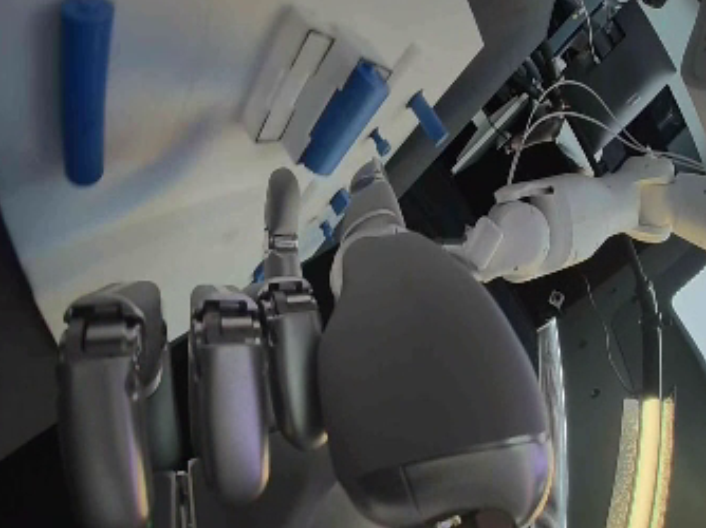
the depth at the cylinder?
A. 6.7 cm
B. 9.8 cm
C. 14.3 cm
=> C. 14.3 cm
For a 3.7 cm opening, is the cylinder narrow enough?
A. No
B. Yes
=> B. Yes
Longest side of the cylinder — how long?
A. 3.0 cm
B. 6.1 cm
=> B. 6.1 cm
